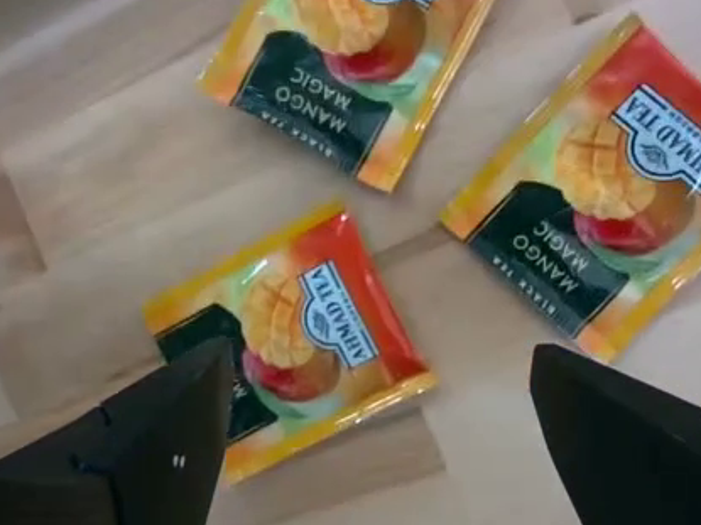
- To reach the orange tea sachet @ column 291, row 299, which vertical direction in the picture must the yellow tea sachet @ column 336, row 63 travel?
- Down
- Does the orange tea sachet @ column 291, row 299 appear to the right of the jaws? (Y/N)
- N
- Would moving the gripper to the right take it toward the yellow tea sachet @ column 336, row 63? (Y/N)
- N
